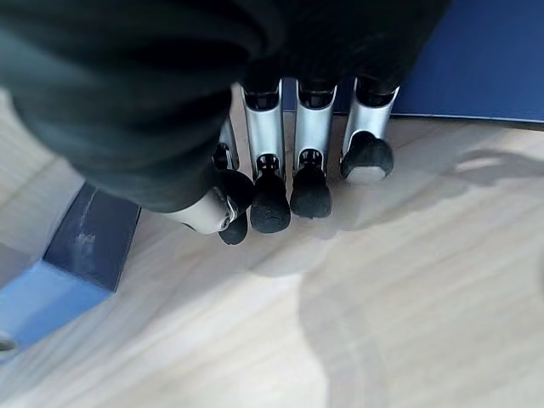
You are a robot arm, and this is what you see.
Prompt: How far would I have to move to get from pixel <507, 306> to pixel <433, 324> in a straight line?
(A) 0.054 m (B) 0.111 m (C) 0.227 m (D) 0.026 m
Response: (D)

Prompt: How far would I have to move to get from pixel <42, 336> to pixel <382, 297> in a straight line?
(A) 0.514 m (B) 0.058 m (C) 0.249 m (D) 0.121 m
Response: (C)

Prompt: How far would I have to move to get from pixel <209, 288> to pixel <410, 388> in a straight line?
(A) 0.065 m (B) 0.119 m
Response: (B)

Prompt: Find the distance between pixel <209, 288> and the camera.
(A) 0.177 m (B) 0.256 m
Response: (A)

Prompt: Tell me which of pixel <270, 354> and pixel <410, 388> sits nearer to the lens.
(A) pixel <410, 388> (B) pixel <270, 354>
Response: (A)

